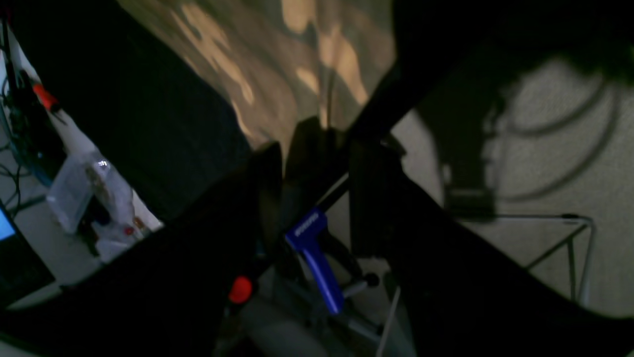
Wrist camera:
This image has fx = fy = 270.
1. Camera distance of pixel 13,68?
46.5 cm.
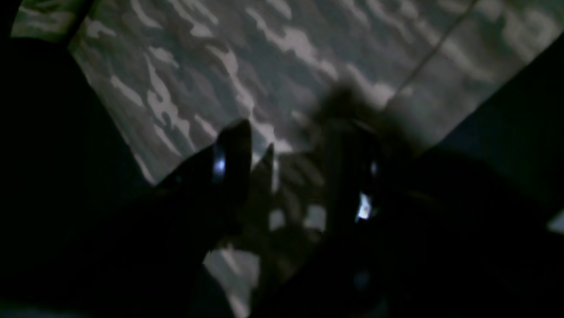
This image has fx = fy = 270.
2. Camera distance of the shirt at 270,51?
22.9 cm.
